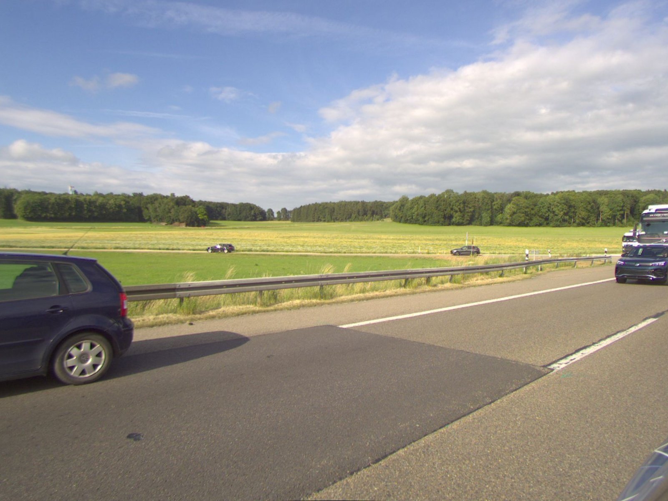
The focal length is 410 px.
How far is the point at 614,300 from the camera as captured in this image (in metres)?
11.5

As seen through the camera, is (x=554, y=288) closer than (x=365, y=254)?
Yes

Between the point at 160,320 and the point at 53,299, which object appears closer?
the point at 53,299

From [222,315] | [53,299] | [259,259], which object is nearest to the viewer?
[53,299]

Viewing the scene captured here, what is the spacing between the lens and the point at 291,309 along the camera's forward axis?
1024cm

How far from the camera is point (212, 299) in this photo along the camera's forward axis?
13028 millimetres

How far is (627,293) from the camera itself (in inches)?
533

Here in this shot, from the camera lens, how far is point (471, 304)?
10852 millimetres

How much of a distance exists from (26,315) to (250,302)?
610 cm

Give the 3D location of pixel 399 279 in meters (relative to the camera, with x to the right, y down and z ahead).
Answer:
(2.27, 0.95, 14.33)

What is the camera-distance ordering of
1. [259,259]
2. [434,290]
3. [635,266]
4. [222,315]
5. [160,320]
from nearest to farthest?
[160,320], [222,315], [434,290], [635,266], [259,259]

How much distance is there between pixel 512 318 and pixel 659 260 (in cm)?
1219

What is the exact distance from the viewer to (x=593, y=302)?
11271 mm

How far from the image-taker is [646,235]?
22750 millimetres

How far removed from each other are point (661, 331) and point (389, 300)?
6027 mm

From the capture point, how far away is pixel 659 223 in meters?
23.4

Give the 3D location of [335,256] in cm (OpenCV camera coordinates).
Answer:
(23, 90, 6263)

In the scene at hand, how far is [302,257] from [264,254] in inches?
291

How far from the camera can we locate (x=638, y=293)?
1344 centimetres

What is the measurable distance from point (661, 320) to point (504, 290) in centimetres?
612

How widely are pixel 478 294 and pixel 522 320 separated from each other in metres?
4.85

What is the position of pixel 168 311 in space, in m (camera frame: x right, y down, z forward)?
(-3.55, 1.26, 8.89)

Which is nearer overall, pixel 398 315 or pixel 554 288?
pixel 398 315
